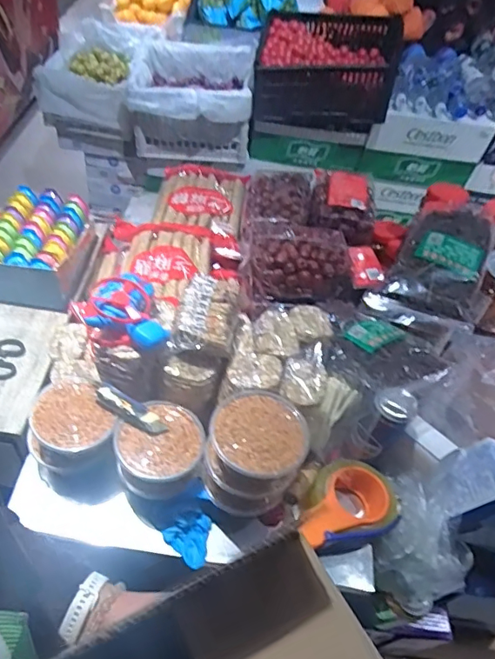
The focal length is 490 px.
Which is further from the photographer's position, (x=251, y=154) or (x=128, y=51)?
(x=128, y=51)

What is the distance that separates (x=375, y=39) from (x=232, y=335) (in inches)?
60.80

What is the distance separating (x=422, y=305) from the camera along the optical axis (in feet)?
2.500

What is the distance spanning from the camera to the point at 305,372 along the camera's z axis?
0.629 metres

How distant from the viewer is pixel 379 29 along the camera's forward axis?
1784mm

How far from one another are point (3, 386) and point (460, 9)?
1.842m

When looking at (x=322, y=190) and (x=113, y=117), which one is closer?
(x=322, y=190)

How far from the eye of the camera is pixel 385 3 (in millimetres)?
1777

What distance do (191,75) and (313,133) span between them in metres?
0.505

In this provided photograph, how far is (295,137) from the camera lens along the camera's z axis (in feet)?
6.058

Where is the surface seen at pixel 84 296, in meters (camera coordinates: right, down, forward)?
(-0.277, -0.054, 0.826)

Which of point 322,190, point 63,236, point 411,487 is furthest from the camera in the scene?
point 322,190

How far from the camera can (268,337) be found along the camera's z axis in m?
0.665

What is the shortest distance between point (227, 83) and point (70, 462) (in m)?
1.653

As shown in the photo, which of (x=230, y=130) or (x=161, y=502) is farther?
(x=230, y=130)

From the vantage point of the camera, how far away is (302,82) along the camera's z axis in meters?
1.682

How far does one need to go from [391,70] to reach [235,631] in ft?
5.562

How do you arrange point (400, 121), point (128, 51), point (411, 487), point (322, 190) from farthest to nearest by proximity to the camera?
point (128, 51) > point (400, 121) > point (322, 190) > point (411, 487)

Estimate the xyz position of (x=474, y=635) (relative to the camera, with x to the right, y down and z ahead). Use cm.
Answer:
(44.1, 60.1, 95.0)

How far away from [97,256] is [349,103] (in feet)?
3.752

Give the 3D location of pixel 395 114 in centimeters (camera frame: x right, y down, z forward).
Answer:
(46.6, -68.1, 178.9)

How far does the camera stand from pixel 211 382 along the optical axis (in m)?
0.633

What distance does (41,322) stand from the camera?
0.790m
